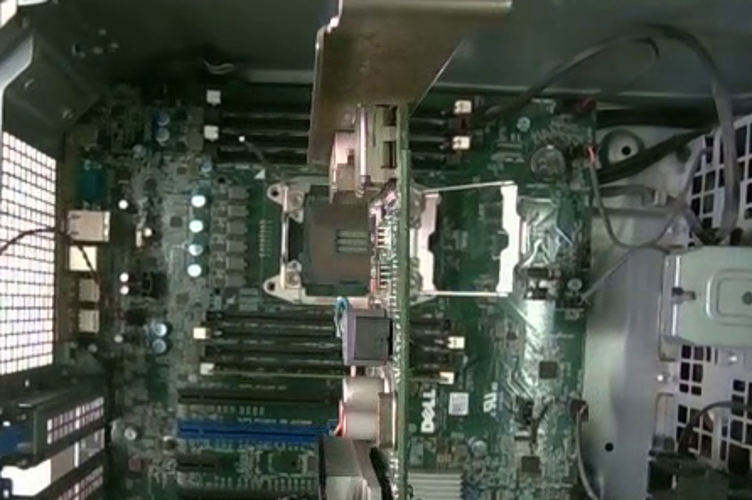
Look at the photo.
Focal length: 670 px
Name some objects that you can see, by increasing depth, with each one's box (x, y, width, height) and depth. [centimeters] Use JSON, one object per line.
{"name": "black cable", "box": [647, 25, 95, 216], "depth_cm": 31.6}
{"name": "black cable", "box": [486, 32, 173, 86], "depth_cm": 32.5}
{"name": "blue plastic part", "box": [78, 158, 30, 47], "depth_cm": 38.7}
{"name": "blue plastic part", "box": [177, 419, 157, 27], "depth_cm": 40.0}
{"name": "black cable", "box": [599, 128, 111, 57], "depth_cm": 40.7}

